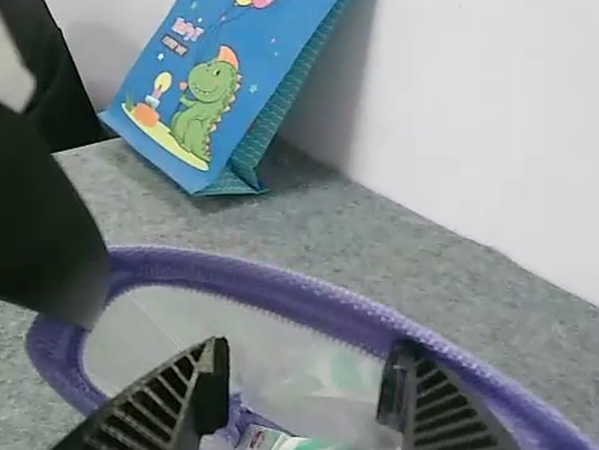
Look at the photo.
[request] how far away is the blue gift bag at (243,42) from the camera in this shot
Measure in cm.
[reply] 54.1 cm
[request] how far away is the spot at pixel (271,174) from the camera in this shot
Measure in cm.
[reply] 58.9 cm
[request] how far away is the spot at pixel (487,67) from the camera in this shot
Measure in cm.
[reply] 46.4 cm
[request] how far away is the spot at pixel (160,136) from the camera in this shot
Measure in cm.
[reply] 56.2 cm
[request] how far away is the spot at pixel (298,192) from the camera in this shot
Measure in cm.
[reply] 56.3 cm
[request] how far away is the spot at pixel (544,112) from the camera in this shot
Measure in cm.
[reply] 44.1 cm
